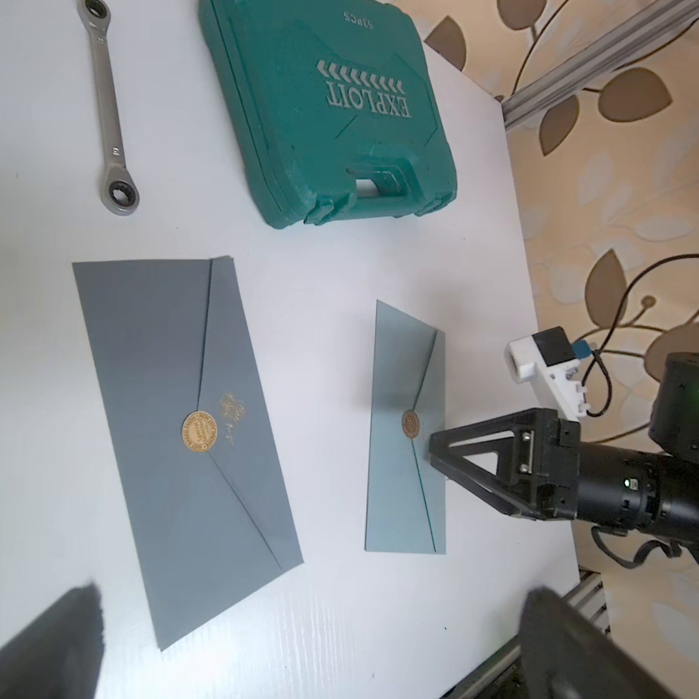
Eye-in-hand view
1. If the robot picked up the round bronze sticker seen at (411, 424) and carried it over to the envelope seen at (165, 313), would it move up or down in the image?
Up
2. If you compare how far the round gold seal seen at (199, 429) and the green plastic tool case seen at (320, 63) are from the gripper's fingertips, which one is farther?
The green plastic tool case
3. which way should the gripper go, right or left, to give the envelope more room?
Right
